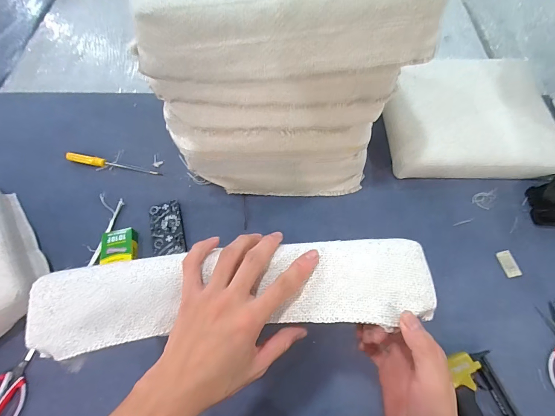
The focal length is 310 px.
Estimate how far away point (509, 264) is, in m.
0.735
